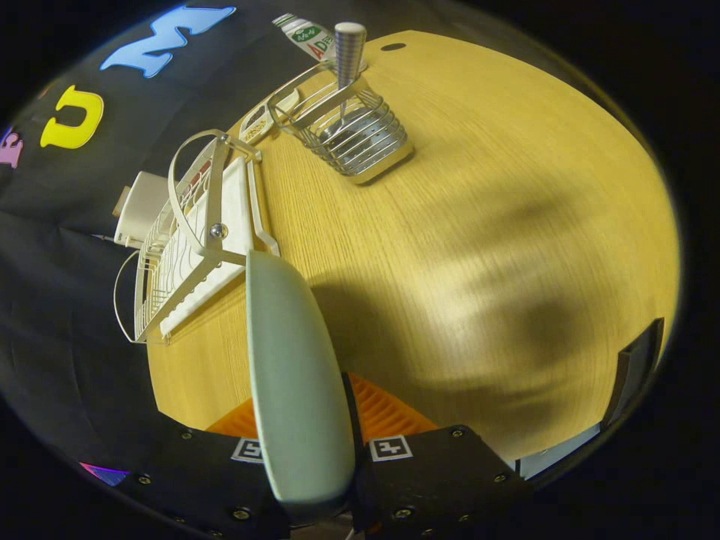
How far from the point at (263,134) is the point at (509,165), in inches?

14.9 inches.

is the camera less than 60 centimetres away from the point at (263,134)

Yes.

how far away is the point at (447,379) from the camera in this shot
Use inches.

5.0 inches.

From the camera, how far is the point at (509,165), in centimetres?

14.0 centimetres.

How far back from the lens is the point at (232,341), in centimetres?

25.4 centimetres.

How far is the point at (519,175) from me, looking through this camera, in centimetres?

13.4 centimetres.

